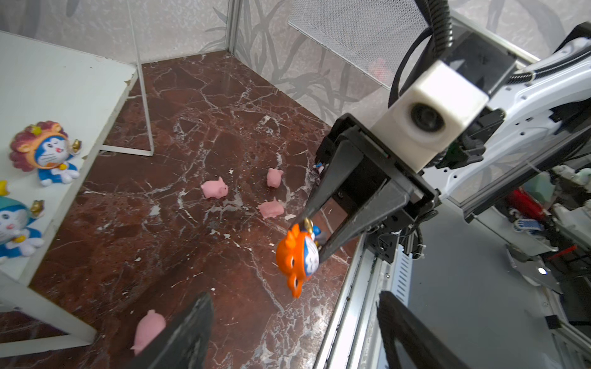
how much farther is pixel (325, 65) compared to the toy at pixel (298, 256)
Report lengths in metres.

From the viewpoint, pixel (325, 65) is farther than the toy at pixel (298, 256) by approximately 0.589 m.

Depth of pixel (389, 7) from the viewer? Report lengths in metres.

The camera sees pixel (389, 7) at a depth of 0.532 m.

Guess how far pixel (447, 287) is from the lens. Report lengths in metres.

The distance from the camera to pixel (447, 287) is 0.484 m.

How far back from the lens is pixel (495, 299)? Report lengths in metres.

The distance between the lens and pixel (495, 299) is 0.518 m.

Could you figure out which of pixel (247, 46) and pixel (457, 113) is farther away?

Of pixel (247, 46) and pixel (457, 113), the one with the larger depth is pixel (247, 46).

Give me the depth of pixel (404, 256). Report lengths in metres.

The distance from the camera to pixel (404, 256) comes out to 0.494 m.

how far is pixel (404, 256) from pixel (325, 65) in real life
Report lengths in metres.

The estimated distance from pixel (404, 256) to pixel (325, 65) is 0.604 m.

